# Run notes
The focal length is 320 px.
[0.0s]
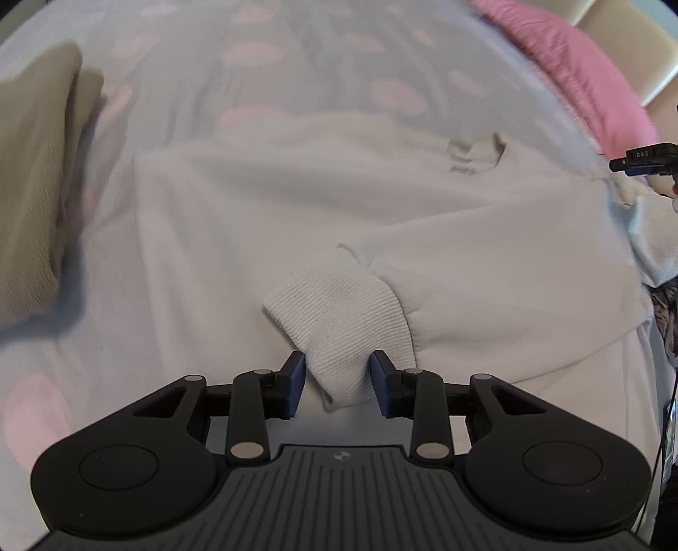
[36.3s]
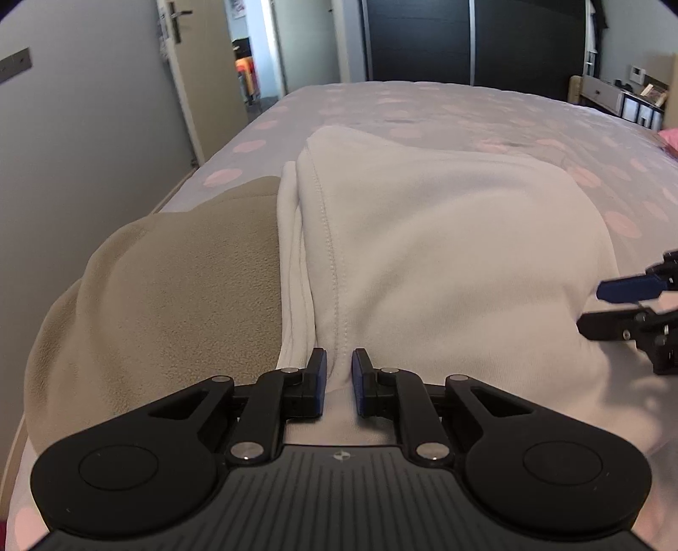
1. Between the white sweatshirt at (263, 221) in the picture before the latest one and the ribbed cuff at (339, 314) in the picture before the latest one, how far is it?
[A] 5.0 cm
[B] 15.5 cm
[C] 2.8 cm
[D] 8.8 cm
[D]
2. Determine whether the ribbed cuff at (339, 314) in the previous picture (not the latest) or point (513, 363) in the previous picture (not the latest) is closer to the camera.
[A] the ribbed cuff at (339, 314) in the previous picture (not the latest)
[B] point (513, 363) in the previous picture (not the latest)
[A]
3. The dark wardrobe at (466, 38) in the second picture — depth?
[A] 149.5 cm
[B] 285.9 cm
[A]
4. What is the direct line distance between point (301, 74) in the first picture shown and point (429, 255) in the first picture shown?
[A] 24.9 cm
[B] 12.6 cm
[A]
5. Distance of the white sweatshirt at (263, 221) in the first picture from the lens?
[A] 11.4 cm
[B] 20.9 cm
[B]
